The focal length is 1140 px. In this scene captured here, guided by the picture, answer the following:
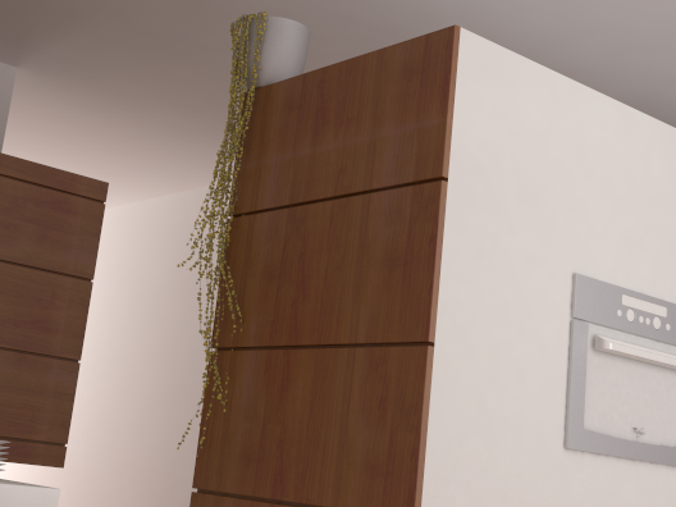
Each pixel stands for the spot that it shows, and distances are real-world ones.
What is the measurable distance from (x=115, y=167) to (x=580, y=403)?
13.7ft

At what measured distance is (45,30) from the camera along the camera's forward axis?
452cm

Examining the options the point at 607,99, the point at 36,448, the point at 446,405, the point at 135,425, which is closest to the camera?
the point at 446,405

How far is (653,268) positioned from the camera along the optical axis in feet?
10.7

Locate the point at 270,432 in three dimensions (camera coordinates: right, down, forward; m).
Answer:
(-0.18, 0.47, 3.04)

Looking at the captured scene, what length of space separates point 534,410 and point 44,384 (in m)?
2.39

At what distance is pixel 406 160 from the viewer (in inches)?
112

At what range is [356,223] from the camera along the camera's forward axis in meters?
2.95

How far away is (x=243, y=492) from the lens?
3078 millimetres

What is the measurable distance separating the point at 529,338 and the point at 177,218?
4367 millimetres

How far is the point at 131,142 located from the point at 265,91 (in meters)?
2.77

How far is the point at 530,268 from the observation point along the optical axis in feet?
9.60

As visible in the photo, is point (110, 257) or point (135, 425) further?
point (110, 257)

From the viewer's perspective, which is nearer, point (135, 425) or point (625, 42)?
point (625, 42)

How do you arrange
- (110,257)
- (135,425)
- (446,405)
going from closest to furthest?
(446,405)
(135,425)
(110,257)

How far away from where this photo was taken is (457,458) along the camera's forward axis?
269cm

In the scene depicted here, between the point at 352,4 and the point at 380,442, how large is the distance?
1.82 meters

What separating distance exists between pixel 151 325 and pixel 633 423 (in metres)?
4.28

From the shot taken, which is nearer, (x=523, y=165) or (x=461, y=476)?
(x=461, y=476)

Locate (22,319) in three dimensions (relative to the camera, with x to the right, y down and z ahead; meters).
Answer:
(-1.27, 0.26, 4.55)

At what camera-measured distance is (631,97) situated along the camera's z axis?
461cm

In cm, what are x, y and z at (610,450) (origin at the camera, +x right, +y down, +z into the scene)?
(72, 52, 305)

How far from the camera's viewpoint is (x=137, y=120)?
5.62 m
